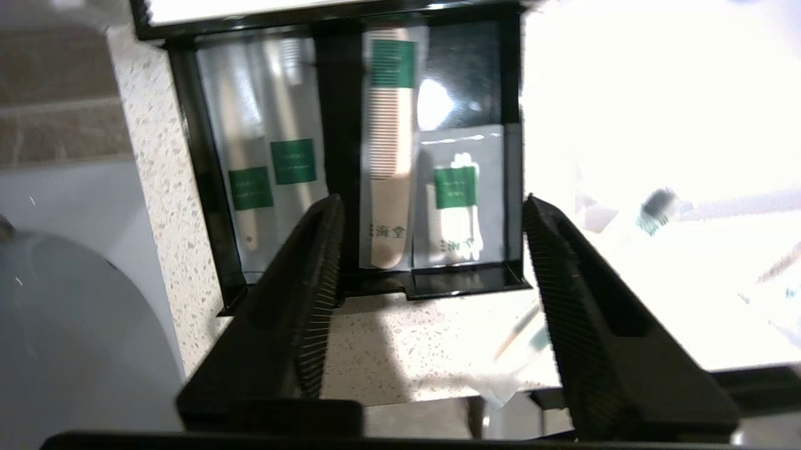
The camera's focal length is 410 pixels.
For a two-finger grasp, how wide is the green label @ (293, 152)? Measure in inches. 1.1
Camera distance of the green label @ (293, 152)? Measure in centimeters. 27.1
